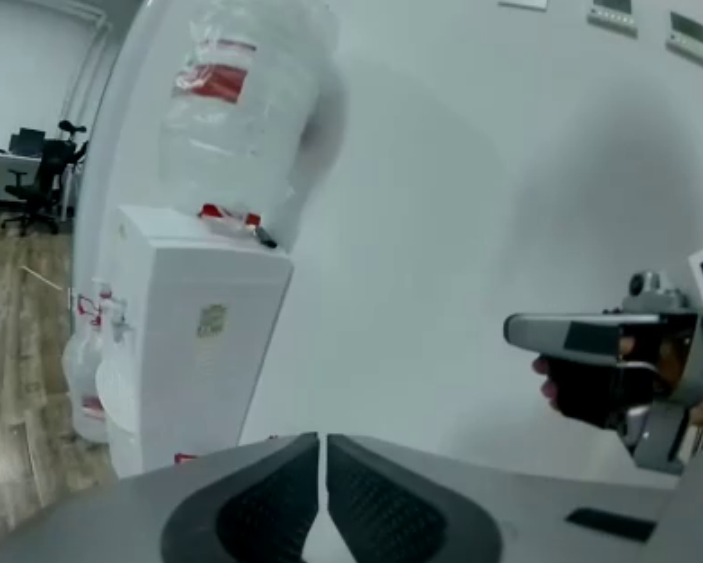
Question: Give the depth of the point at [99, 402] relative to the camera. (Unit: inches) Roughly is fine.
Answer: 23 inches

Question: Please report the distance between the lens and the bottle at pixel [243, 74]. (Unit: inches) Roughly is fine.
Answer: 13 inches

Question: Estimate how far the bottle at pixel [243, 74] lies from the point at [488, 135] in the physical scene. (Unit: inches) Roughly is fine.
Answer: 15 inches

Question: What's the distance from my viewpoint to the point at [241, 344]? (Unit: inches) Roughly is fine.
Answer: 20 inches

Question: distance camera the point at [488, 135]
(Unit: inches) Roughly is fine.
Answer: 15 inches

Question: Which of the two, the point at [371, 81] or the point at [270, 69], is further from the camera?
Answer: the point at [371, 81]

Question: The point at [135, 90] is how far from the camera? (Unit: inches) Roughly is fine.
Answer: 24 inches

